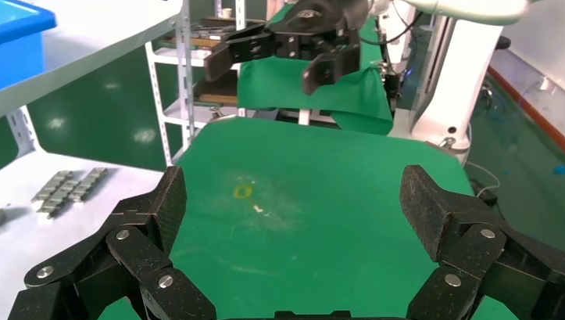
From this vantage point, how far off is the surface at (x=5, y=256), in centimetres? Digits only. 54
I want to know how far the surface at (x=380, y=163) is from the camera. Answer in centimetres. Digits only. 85
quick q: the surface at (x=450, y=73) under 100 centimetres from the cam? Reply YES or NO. NO
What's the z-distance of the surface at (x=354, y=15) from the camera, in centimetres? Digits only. 44
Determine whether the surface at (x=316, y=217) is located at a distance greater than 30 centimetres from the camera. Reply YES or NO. YES
